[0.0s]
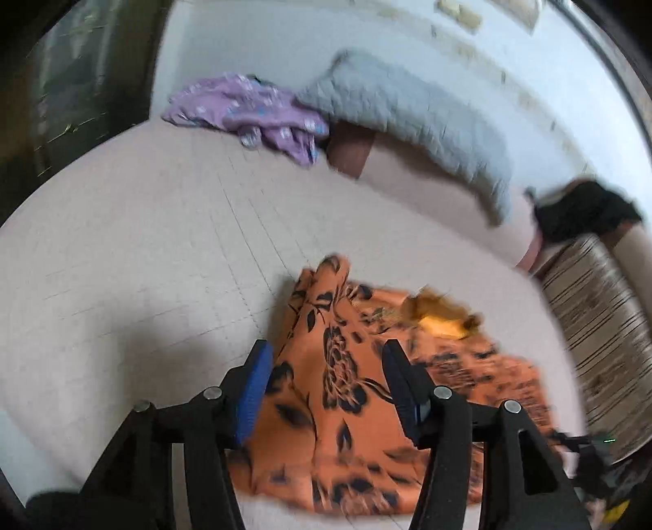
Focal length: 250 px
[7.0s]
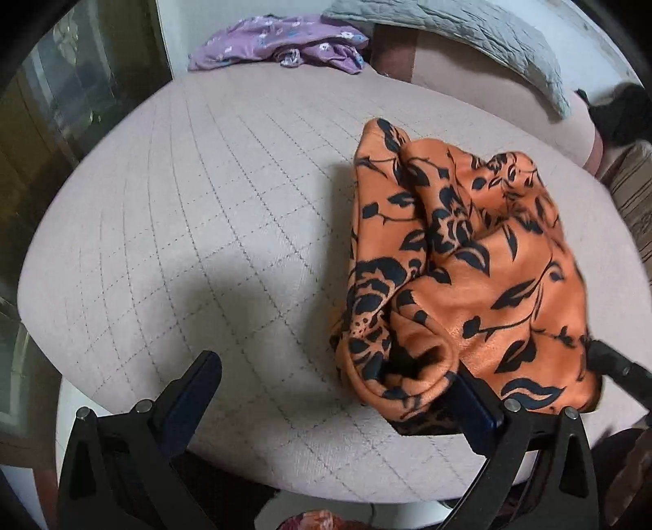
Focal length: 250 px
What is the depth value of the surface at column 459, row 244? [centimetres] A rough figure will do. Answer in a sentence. The estimated depth of the surface at column 459, row 244 from the camera is 13 cm.
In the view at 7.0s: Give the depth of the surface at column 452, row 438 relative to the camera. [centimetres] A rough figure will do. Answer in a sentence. Looking through the camera, the surface at column 452, row 438 is about 13 cm away.
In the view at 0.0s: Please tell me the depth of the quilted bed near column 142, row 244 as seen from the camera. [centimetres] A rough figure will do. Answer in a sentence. The quilted bed near column 142, row 244 has a depth from the camera of 23 cm.
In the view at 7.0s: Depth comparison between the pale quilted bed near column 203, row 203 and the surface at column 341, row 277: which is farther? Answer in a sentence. Of the two, the pale quilted bed near column 203, row 203 and the surface at column 341, row 277, the farther is the pale quilted bed near column 203, row 203.
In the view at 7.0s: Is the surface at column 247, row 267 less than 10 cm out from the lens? No.
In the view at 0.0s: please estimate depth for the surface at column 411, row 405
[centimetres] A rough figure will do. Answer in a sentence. The camera sees the surface at column 411, row 405 at a depth of 7 cm.
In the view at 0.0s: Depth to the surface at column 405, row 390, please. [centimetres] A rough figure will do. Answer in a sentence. Relative to the camera, the surface at column 405, row 390 sits at a depth of 8 cm.
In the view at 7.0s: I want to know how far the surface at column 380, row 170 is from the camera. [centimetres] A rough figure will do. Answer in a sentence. Measured from the camera, the surface at column 380, row 170 is 16 cm away.
